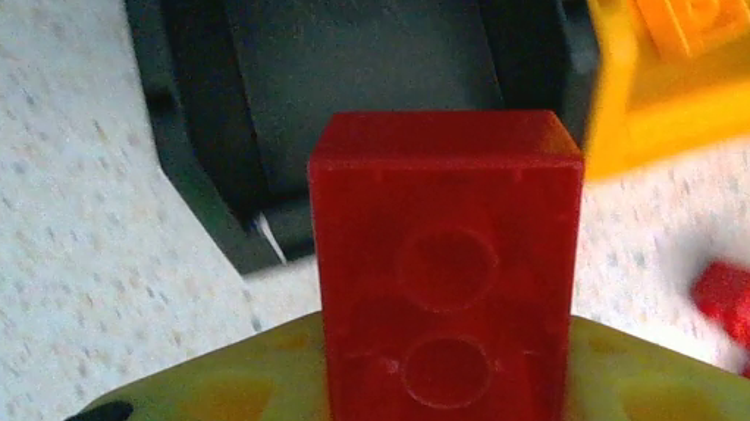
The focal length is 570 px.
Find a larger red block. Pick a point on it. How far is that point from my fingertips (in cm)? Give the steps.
Where the fingertips would meet: pixel (446, 346), depth ~ 9.3 cm
Larger red block: pixel (446, 211), depth ~ 6.5 cm
Ahead = object depth - fingertip depth = 6.5 - 9.3 = -2.8 cm
Right of the fingertips ~ 0.0 cm
Down from the fingertips ~ -2.6 cm
Total distance = sqrt(ahead**2 + right**2 + down**2) = sqrt((-2.8)**2 + 0.0**2 + (-2.6)**2) = 3.8 cm
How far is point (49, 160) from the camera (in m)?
0.21
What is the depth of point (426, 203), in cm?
6.5
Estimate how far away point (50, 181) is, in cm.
21.1
